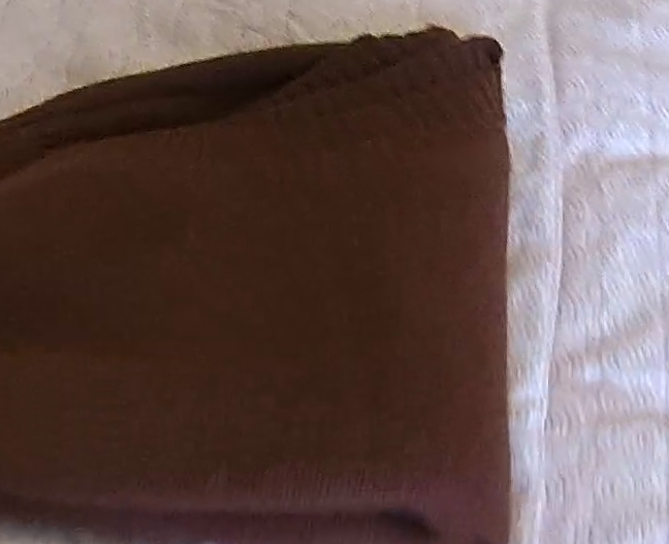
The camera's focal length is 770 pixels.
**Question:** Camera-to-pixel (628,457) range? In mm, please. Return JSON.
**Answer:** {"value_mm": 232}

**Question:** What is the distance between the camera and pixel (642,321)? In mm, please. Return JSON.
**Answer:** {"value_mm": 268}

**Question:** what is distance of pixel (501,381) to the camera
In mm, please. Return JSON.
**Answer:** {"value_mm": 250}

**Question:** What's the additional depth of pixel (631,201) compared with pixel (131,419)? In mm, please. Return JSON.
**Answer:** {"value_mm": 59}

**Question:** Work out how far pixel (271,421) is from the camera's viewpoint. In mm, please. Return JSON.
**Answer:** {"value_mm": 242}

**Question:** Find the distance between pixel (650,338) and the camera. In mm, please. Return JSON.
**Answer:** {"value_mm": 262}

